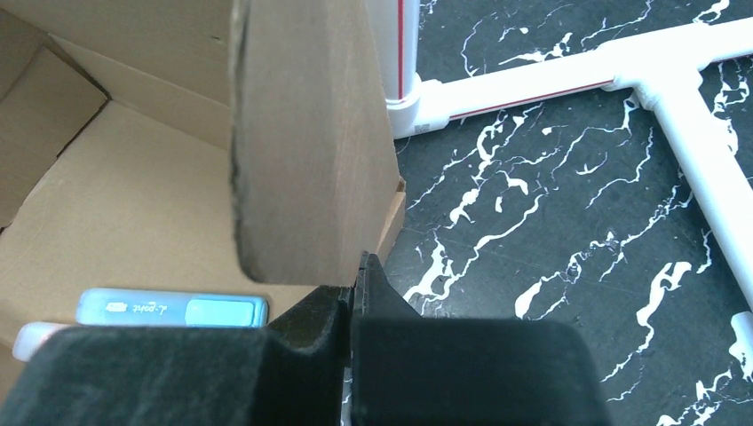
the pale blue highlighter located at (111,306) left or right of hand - Left
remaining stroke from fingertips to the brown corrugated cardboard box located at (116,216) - 93 millimeters
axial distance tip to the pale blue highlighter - 27 millimeters
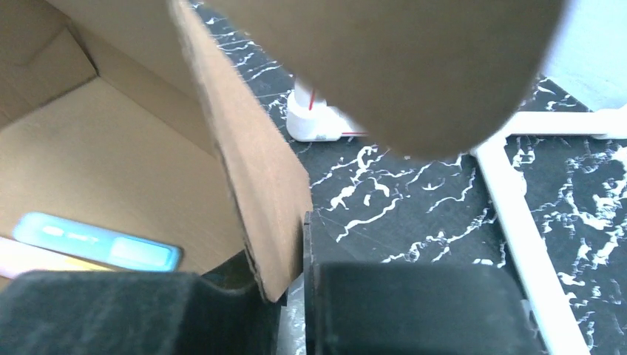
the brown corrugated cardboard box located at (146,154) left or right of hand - Left
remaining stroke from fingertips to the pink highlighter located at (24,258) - 21 millimeters
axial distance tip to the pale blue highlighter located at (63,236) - 39 millimeters
